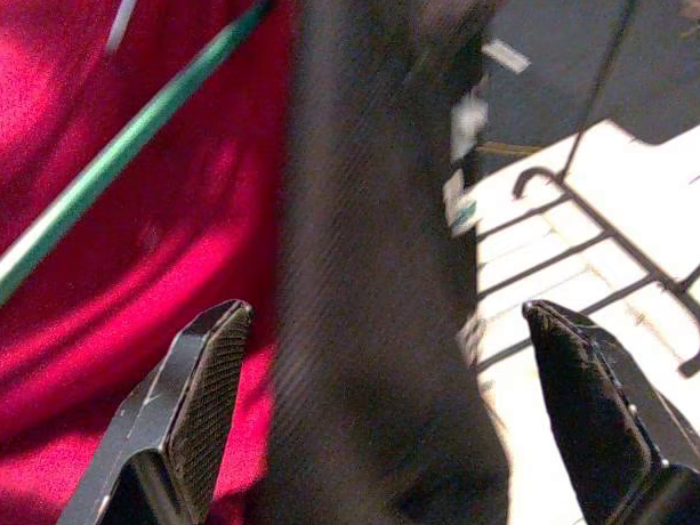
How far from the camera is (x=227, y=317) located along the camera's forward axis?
0.097m

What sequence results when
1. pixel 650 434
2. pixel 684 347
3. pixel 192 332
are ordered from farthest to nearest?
1. pixel 684 347
2. pixel 192 332
3. pixel 650 434

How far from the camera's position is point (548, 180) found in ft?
3.197

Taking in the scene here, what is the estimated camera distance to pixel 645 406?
0.230 ft

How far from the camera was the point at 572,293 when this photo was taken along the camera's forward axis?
87.5 centimetres

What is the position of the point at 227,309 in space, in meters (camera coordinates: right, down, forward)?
(-0.027, 0.010, 0.101)

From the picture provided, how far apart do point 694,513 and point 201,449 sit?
7.5 cm

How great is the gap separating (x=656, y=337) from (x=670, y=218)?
0.256 m

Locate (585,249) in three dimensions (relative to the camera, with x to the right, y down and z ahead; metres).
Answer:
(0.469, -0.026, 0.909)

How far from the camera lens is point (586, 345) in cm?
8.4

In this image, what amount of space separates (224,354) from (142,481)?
0.030 metres

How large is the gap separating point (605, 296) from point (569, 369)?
89.9 cm

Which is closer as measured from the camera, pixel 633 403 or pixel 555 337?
pixel 633 403

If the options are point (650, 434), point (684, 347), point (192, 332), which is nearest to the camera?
point (650, 434)

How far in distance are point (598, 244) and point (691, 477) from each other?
0.964 meters

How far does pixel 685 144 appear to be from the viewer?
993 millimetres

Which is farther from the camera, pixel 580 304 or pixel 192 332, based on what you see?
pixel 580 304

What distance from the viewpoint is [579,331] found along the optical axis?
0.288 ft

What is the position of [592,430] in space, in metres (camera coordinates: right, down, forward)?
(0.042, 0.029, 0.079)

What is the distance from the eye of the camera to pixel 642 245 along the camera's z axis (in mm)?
895

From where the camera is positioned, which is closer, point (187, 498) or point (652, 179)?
point (187, 498)

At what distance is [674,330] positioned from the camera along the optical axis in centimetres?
83.1

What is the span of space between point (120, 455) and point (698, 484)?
79mm
